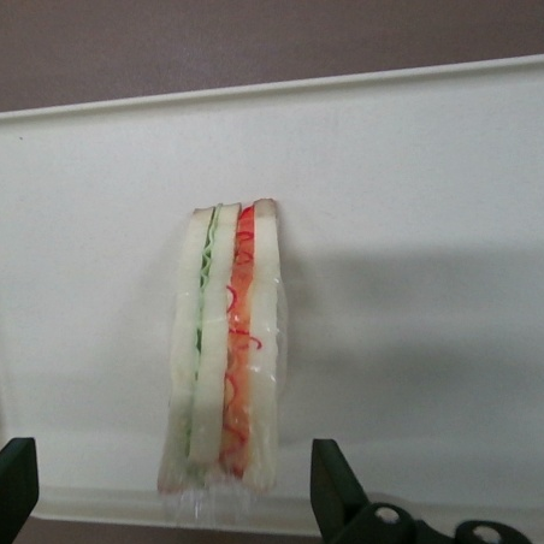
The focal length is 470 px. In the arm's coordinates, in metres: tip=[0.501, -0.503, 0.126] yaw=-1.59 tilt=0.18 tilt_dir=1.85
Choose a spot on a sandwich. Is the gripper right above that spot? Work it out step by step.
Sandwich: pixel (229, 349)
Where the gripper would land: (195, 405)
Gap right in the image ≈ 0.013 m
Gap up in the image ≈ 0.021 m
Image right, in the arm's axes = (cos(yaw), sin(yaw)) = (cos(-1.59), sin(-1.59)) = (-0.019, -1.000)
Image up, in the arm's axes = (-sin(yaw), cos(yaw)) = (1.000, -0.019)
Move = gap right × image right + gap up × image up = 0.013 × (-0.019, -1.000) + 0.021 × (1.000, -0.019) = (0.021, -0.013) m
Goal = tip + move = (0.501, -0.503) + (0.021, -0.013) = (0.522, -0.516) m
Distance to move = √(0.021² + (-0.013)²) = 0.025 m
Lined up (within 0.02 m)? 0.025 ≥ 0.02, so no
